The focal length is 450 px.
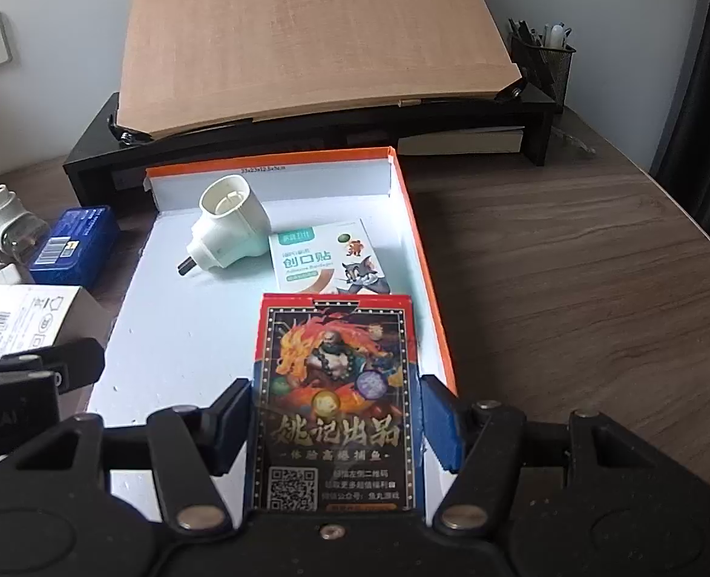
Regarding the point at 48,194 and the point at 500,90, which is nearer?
the point at 500,90

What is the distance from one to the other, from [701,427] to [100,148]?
0.55 m

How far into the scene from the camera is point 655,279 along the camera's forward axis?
0.33m

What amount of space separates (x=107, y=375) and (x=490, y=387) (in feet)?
0.85

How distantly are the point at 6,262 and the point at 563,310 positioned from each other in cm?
52.7

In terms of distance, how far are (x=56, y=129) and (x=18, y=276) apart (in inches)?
13.85

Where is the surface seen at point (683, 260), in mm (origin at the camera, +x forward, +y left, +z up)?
(348, -315, 25)

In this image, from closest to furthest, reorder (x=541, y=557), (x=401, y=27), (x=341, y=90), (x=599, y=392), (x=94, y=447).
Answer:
(x=541, y=557)
(x=94, y=447)
(x=599, y=392)
(x=341, y=90)
(x=401, y=27)

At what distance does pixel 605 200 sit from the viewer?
0.41 metres

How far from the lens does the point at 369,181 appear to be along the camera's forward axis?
0.40m

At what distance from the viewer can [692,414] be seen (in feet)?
0.79

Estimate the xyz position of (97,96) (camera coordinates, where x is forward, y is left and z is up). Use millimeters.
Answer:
(509, 353, 265)

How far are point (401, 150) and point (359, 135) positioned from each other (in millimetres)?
45

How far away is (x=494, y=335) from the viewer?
301 mm

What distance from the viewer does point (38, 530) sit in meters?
0.04

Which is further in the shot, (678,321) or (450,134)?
(450,134)

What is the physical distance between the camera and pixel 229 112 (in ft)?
1.16

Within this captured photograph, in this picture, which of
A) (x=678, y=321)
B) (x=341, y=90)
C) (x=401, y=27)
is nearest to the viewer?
(x=678, y=321)

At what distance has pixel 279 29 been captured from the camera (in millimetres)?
390

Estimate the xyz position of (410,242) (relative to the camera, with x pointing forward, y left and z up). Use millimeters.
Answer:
(315, -39, 32)

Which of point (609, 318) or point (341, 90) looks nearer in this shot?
point (609, 318)

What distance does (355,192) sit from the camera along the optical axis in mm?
411

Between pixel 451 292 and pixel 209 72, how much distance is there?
296 millimetres
